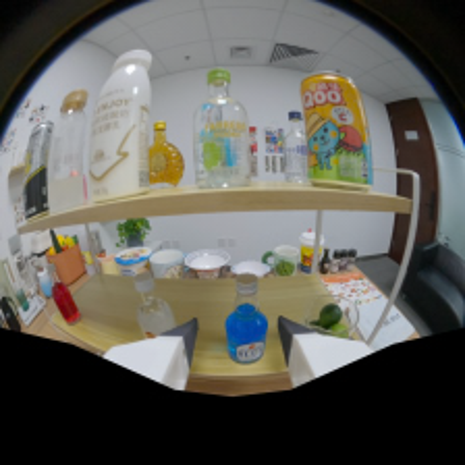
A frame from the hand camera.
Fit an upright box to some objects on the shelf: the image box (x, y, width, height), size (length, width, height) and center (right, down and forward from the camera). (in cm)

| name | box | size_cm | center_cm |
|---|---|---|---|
| blue liquid bottle | [224, 274, 44, 89] | [3.5, 2.5, 9.8] | [1.2, 8.8, 14.7] |

